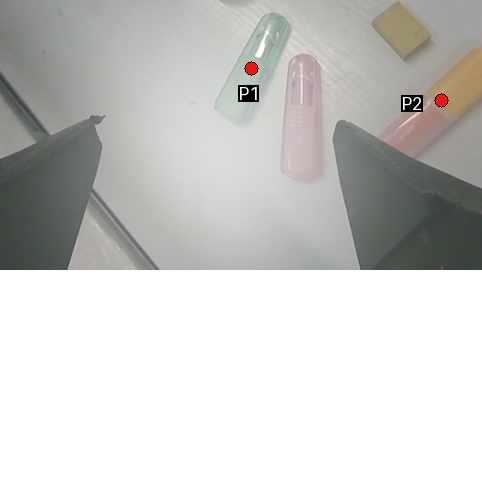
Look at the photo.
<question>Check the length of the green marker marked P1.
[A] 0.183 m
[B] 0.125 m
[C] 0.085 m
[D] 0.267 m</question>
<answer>C</answer>
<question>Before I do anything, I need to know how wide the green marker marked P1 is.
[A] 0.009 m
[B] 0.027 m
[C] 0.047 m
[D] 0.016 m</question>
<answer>B</answer>
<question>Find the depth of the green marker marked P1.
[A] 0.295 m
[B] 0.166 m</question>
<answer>A</answer>
